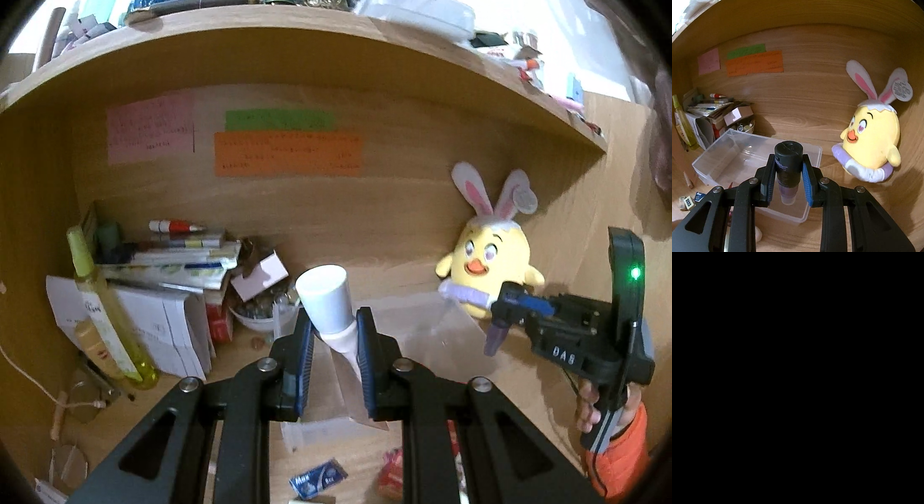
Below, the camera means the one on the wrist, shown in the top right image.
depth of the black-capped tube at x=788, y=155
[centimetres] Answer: 9.7 cm or so.
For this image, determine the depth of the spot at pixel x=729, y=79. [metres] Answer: I'd say 0.345 m.
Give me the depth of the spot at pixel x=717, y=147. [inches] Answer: Somewhere near 10.1 in.
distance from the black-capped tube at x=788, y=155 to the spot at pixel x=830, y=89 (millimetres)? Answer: Just about 261 mm.
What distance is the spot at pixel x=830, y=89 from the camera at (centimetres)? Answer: About 30.6 cm.
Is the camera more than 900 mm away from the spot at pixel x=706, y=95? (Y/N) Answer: N
